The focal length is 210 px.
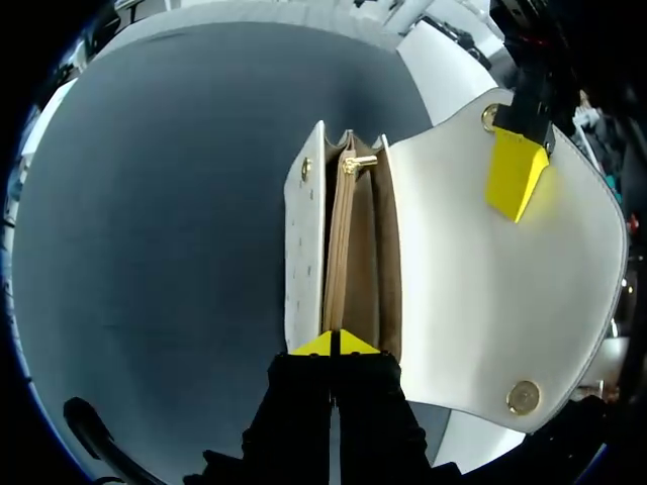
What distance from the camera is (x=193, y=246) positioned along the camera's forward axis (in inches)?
7.53

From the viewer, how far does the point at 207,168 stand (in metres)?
0.205

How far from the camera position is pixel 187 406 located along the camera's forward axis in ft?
0.510

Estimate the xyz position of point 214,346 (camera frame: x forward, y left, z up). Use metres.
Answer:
(0.185, 0.127, -0.100)

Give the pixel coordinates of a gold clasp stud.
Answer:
(523, 397)

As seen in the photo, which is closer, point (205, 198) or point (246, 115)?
point (205, 198)

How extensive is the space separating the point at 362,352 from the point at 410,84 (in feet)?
1.854

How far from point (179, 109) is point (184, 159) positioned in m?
0.097

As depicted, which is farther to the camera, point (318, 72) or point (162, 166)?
point (318, 72)

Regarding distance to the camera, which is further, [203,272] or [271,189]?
[271,189]

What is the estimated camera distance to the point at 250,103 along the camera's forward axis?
0.232 m

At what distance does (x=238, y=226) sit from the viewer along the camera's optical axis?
212 mm

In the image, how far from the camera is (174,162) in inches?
7.40

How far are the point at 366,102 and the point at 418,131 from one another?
0.379ft

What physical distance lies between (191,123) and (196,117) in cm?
1.2

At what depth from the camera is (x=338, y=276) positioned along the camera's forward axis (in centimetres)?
11.7

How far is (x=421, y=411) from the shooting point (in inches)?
10.64

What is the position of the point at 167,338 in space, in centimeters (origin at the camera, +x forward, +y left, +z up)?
(16.4, 18.0, -9.4)
